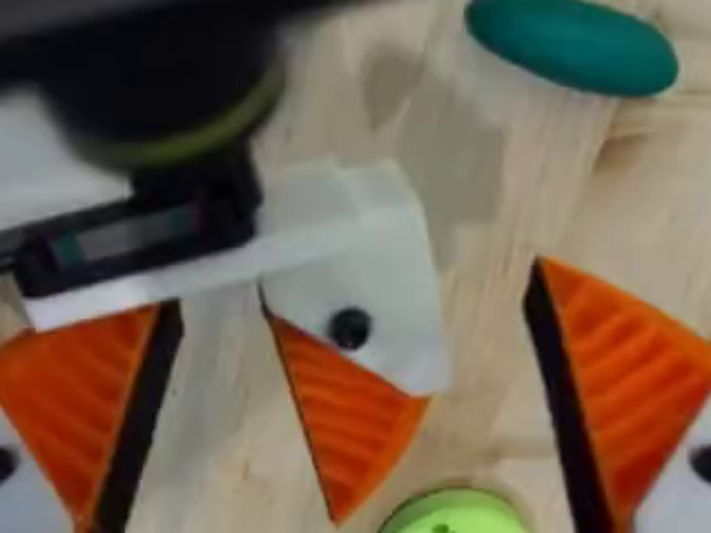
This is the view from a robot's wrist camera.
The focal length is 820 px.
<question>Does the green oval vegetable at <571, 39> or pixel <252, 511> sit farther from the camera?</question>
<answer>Pixel <252, 511> is more distant.</answer>
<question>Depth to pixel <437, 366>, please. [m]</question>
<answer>Looks like 0.214 metres.</answer>
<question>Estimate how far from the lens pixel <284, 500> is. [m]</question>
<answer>0.432 metres from the camera.</answer>
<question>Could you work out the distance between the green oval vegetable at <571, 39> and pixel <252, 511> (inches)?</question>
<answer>Somewhere around 11.1 inches.</answer>
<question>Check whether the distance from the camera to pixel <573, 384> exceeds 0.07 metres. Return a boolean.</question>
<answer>true</answer>
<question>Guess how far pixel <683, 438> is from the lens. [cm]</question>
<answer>I'd say 12.8 centimetres.</answer>
